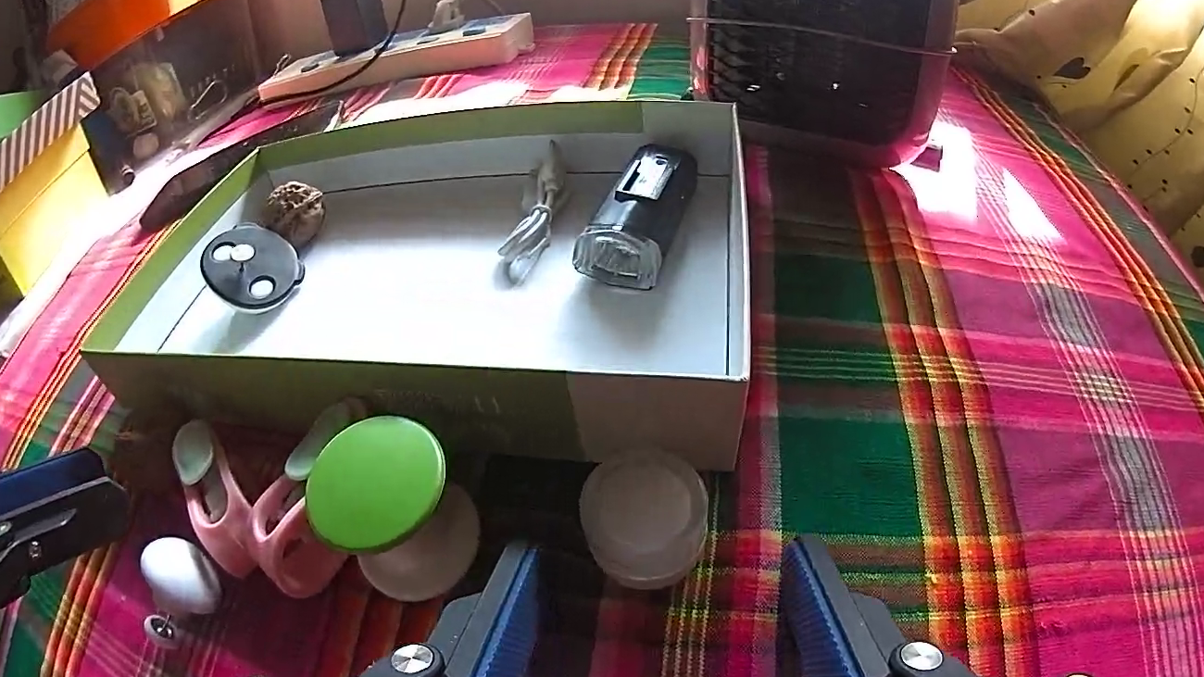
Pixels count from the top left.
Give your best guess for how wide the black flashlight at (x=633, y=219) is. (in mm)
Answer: 26
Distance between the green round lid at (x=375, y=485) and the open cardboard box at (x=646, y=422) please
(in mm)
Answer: 59
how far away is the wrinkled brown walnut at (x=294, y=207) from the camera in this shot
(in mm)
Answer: 192
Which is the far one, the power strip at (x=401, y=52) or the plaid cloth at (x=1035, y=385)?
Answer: power strip
